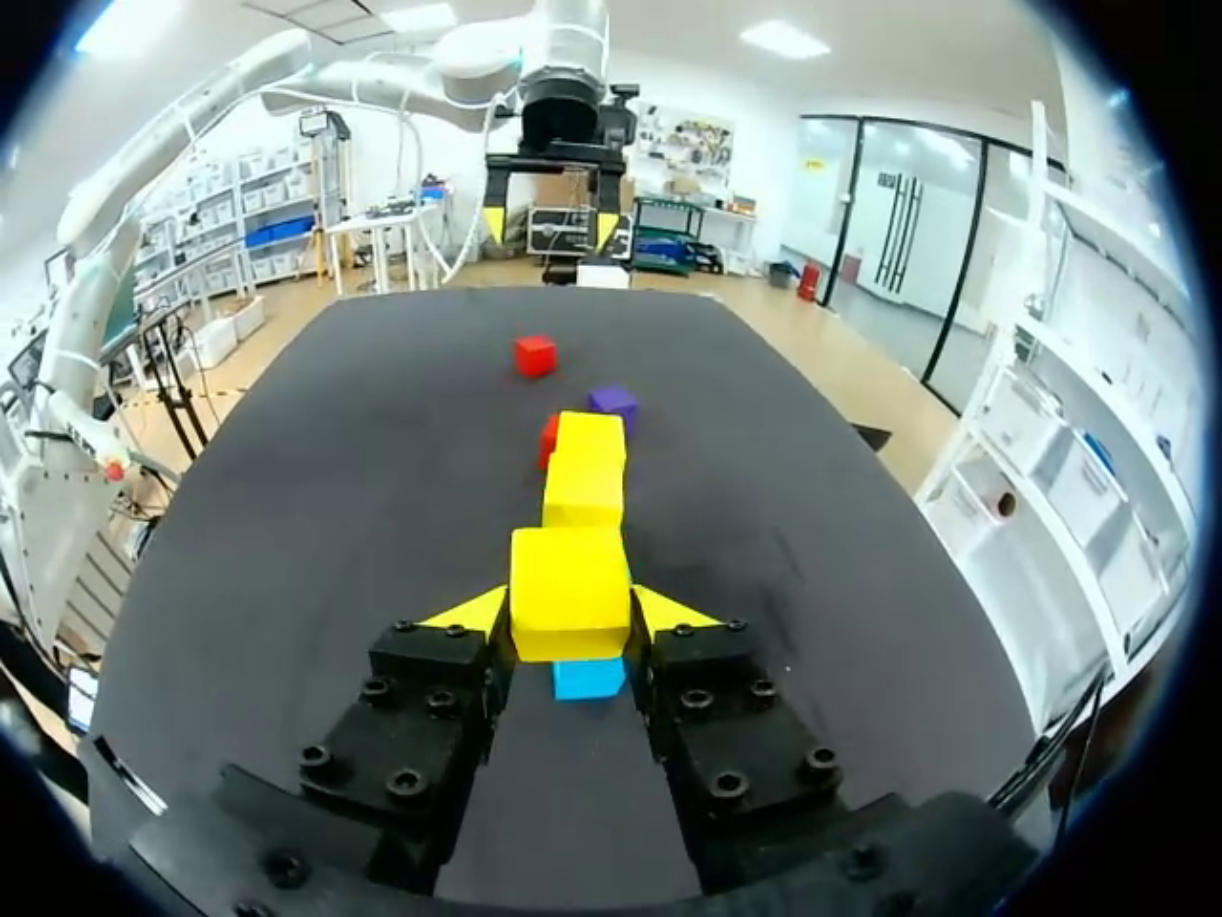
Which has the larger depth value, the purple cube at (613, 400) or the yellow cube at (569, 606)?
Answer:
the purple cube
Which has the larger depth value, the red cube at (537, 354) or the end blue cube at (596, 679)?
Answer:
the red cube
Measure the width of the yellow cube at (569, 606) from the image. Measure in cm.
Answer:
3.0 centimetres wide.
